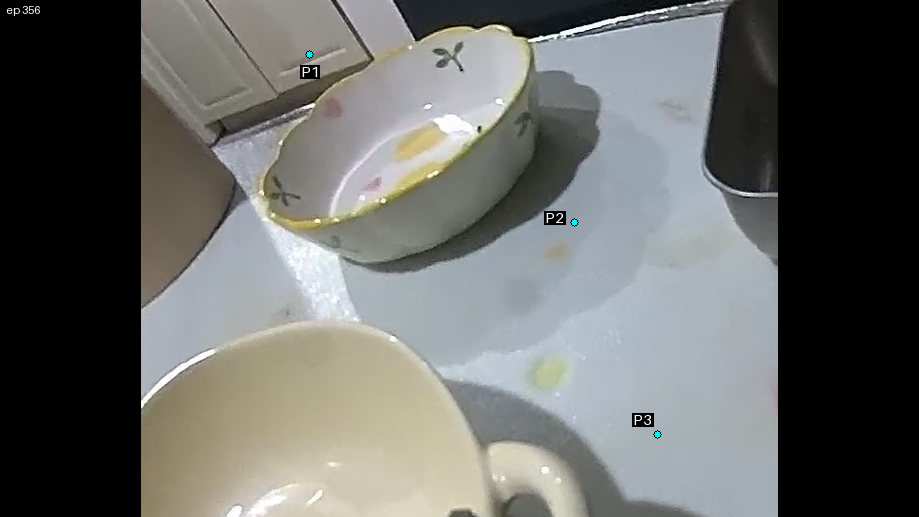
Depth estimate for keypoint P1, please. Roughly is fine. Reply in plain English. From the lens, keypoint P1 is about 239 centimeters away.
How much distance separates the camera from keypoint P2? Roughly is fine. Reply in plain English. From the look of it, keypoint P2 is 29 centimeters from the camera.
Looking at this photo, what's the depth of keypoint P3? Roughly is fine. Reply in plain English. The estimated depth of keypoint P3 from the camera is 20 centimeters.
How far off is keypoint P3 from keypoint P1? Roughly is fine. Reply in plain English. The distance from keypoint P1 to keypoint P3 is 240 centimeters.
